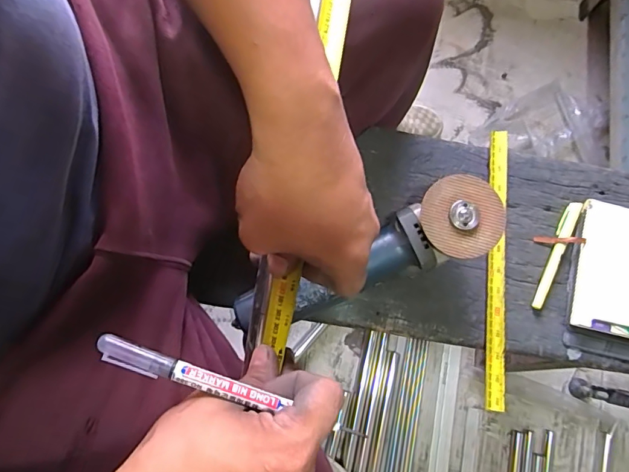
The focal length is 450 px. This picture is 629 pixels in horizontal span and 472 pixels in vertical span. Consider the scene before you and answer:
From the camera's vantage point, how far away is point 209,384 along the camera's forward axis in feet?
0.862

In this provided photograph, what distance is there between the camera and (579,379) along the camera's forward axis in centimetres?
88.6

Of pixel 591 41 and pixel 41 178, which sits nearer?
pixel 41 178

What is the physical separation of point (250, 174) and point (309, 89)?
2.32 inches

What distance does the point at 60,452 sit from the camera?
1.019 ft

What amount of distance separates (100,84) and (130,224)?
0.343 ft

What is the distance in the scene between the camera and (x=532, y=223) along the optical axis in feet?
1.807

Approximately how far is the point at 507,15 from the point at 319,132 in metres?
1.022

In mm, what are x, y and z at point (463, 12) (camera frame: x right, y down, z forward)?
(343, -514, 1036)

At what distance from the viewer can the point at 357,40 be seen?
0.388 m

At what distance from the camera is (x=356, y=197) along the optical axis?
0.275 metres

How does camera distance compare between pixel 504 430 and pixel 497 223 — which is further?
pixel 504 430

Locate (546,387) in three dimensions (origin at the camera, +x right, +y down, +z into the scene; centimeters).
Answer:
(45.7, 29.9, 88.8)

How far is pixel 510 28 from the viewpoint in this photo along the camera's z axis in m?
1.040

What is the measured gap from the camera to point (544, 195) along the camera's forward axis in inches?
21.90

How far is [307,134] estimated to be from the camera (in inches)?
9.49

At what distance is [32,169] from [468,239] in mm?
371

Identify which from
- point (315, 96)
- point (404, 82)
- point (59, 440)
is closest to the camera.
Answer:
point (315, 96)

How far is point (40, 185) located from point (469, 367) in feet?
2.734

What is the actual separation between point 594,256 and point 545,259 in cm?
5.3

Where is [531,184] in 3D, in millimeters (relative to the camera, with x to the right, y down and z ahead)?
(268, -64, 558)

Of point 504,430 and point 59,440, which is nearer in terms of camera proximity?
point 59,440

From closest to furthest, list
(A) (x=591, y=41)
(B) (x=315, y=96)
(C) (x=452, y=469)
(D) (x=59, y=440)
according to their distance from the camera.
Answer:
(B) (x=315, y=96) < (D) (x=59, y=440) < (C) (x=452, y=469) < (A) (x=591, y=41)
